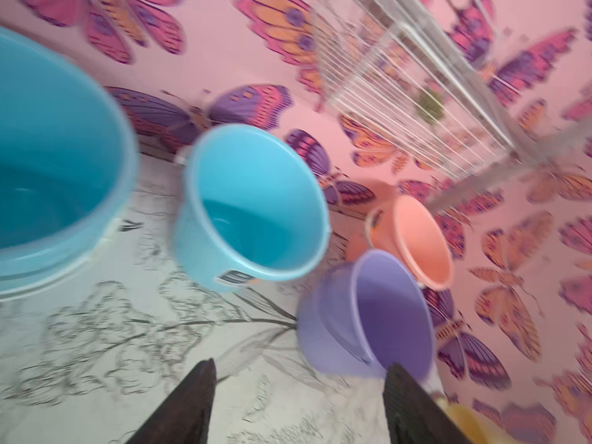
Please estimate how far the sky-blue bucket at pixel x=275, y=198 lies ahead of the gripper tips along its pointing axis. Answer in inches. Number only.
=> 13.9
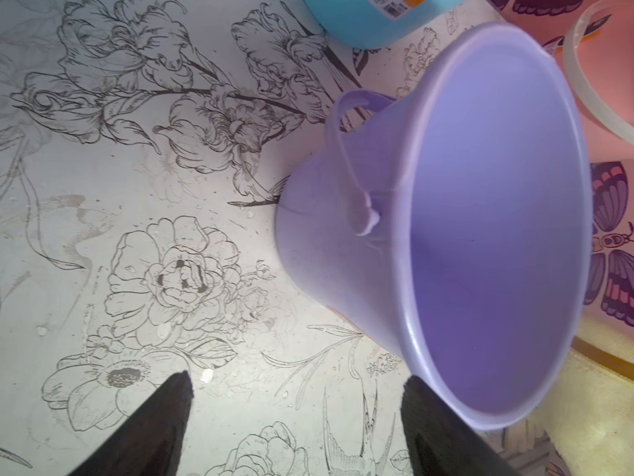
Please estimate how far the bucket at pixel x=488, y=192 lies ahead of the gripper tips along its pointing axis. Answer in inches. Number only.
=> 6.5
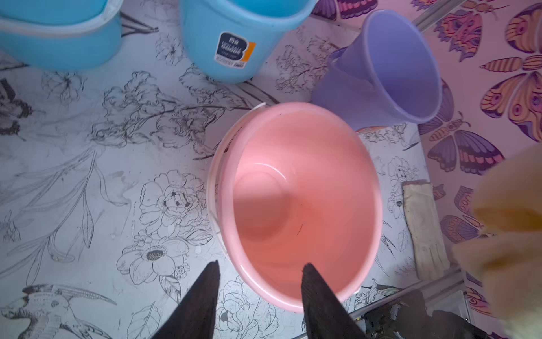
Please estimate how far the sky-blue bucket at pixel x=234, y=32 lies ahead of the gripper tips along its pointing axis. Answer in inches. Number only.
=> 9.0
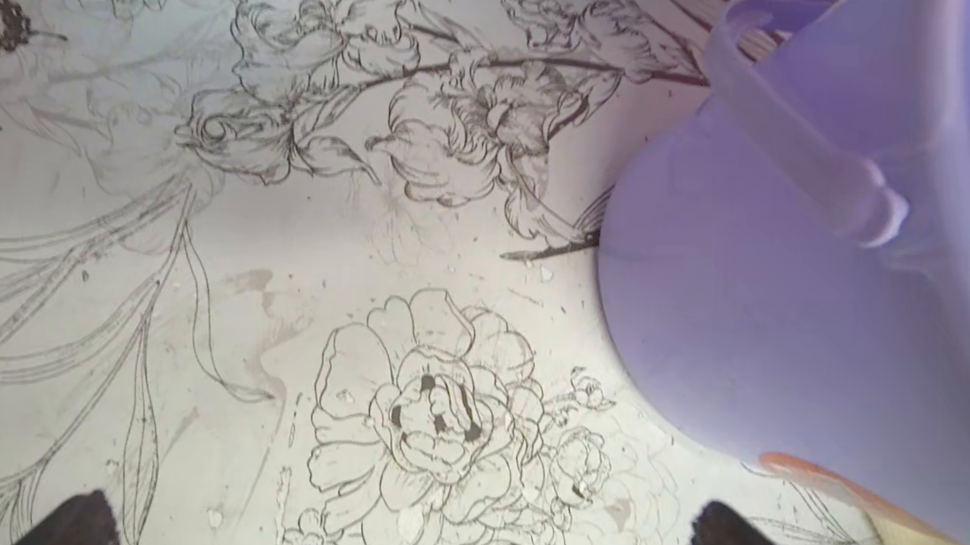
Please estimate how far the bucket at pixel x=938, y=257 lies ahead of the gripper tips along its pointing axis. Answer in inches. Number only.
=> 1.6
